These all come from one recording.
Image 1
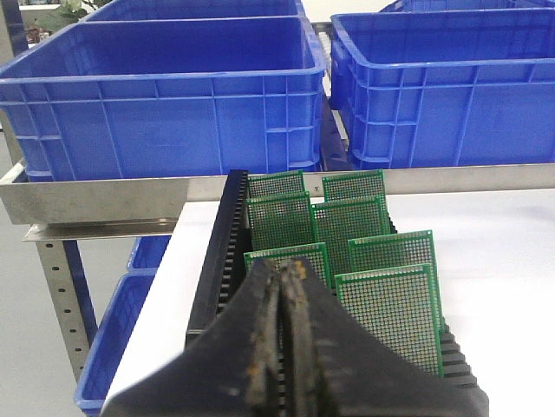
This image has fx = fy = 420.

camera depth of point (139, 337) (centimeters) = 36
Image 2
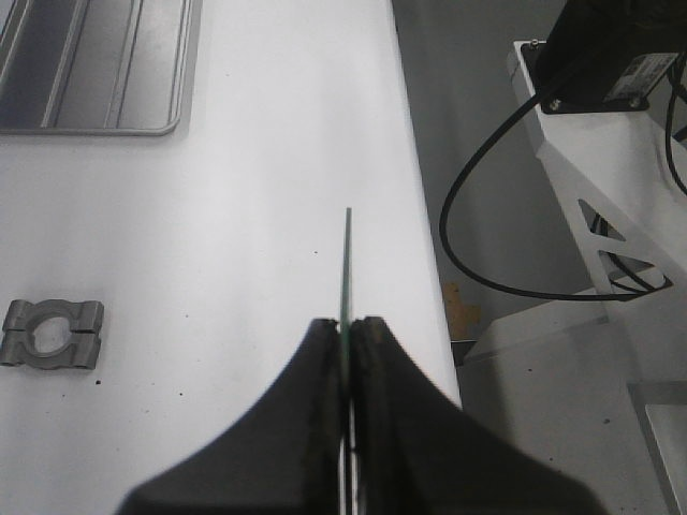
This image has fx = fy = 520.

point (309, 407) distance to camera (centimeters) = 8
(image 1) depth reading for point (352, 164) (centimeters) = 61
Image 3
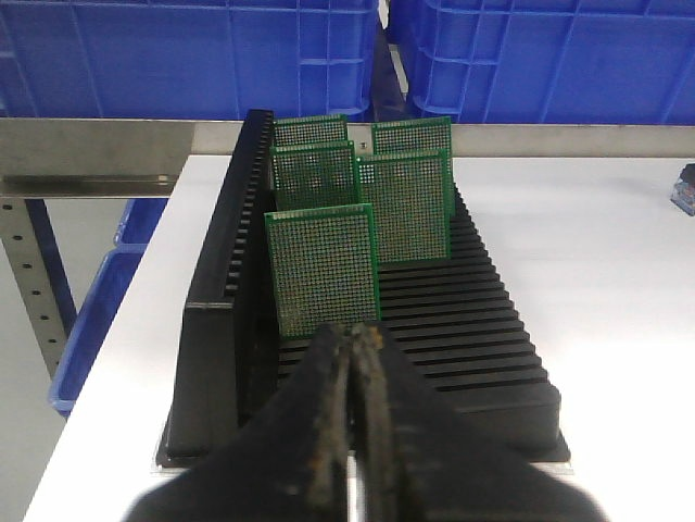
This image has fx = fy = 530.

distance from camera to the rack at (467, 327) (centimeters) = 31
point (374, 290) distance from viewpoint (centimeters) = 31
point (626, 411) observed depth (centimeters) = 30
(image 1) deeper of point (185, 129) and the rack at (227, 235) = point (185, 129)
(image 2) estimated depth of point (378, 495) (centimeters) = 8
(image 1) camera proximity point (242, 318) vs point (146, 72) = point (242, 318)
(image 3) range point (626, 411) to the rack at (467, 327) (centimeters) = 10
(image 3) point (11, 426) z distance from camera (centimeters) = 109
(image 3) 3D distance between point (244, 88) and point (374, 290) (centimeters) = 32
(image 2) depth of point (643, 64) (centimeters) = 40
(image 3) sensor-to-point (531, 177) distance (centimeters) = 55
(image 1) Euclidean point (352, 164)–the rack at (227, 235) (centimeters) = 33
